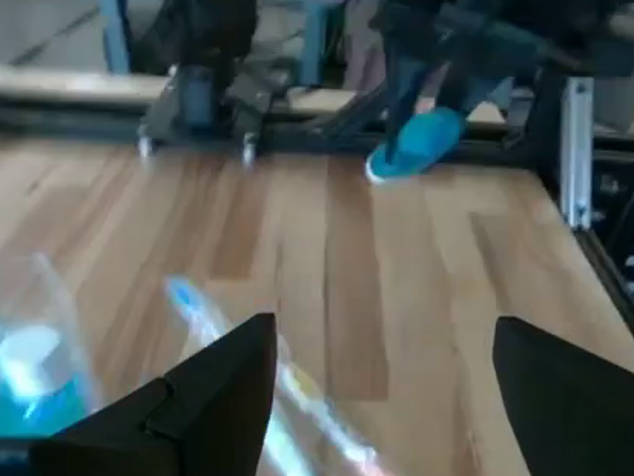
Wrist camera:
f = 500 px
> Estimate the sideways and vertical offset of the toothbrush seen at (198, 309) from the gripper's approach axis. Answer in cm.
Left 10.7 centimeters and down 9.3 centimeters
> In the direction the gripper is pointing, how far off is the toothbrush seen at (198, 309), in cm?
About 21.2 centimeters
